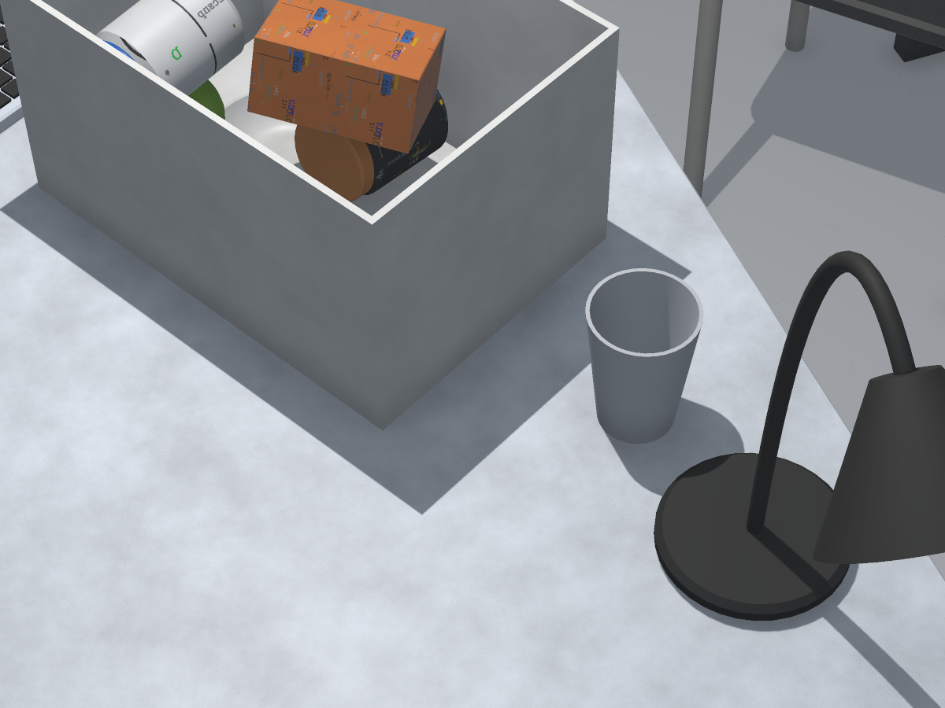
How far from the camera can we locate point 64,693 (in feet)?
4.96

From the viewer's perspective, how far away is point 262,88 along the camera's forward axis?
5.506ft

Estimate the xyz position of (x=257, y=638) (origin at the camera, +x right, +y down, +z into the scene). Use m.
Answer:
(-0.147, 0.195, 1.541)

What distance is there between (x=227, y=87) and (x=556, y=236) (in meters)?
0.35

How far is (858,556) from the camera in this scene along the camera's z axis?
1.20 m

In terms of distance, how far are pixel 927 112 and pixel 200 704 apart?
6.425 feet

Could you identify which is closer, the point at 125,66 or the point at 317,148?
the point at 125,66

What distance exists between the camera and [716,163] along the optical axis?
10.239 ft

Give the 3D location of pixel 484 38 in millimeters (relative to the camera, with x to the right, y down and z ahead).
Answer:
(9, -242, 1728)

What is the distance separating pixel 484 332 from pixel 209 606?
1.011ft

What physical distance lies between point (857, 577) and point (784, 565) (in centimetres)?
5.6

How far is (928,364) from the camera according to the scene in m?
2.88

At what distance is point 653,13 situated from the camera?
10.903 ft

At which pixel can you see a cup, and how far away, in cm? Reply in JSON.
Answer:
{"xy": [641, 326], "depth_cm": 164.4}

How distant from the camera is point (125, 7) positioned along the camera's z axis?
1.78 metres

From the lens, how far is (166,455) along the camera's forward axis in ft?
5.39

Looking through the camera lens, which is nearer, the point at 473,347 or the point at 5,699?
the point at 5,699
